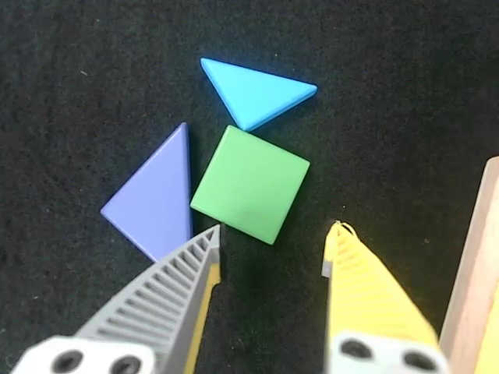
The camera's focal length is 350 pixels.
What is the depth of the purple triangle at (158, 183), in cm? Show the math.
Physical span ≈ 2.6 cm
Opposite edges: (140, 166), (190, 213)
Span in the image = √((190 - 140)² + (213 - 166)²) = 69 px
Distance = focal length · physical span / span in the image = 350 · 2.6 / 69 = 13.2 cm
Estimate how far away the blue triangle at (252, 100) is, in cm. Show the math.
Physical span ≈ 2.3 cm
Opposite edges: (245, 130), (259, 72)
Span in the image = √((259 - 245)² + (130 - 72)²) = 60 px
Distance = focal length · physical span / span in the image = 350 · 2.3 / 60 = 13.4 cm
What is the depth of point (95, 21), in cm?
14.9
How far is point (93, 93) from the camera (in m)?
0.146
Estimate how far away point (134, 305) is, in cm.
9.0
